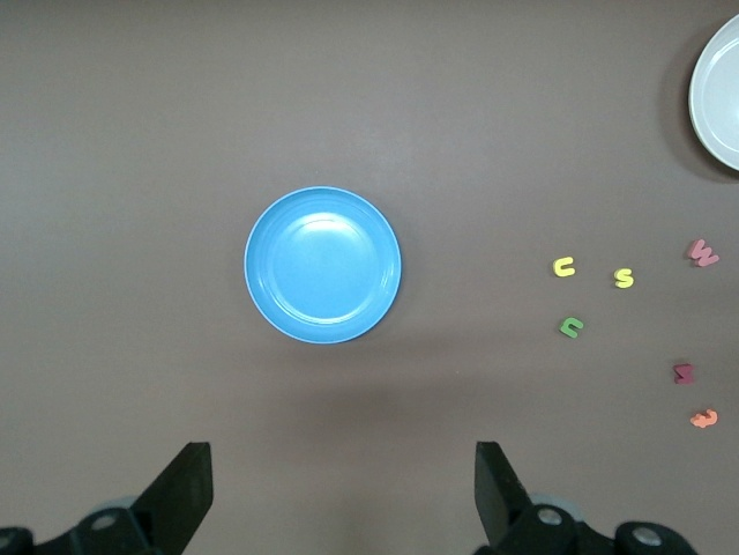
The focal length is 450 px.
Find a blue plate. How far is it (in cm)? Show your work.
Pixel: (321, 259)
Endpoints: (322, 186), (322, 342)
Apparent span = 342 - 186 = 156 px
True span ≈ 19.7 cm
Depth = focal length * true span / apparent span = 450 * 19.7 / 156 = 56.8 cm
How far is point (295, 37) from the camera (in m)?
0.555
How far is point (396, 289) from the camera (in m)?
0.561
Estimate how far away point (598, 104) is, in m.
0.551
